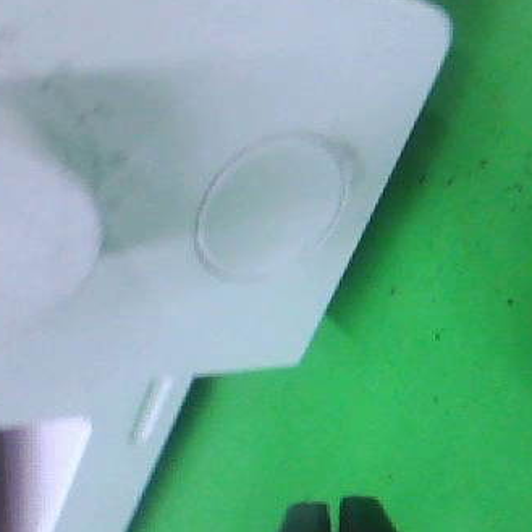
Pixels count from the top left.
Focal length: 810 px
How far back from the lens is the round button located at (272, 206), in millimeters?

162 millimeters

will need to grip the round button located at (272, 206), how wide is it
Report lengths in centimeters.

3.3 centimeters

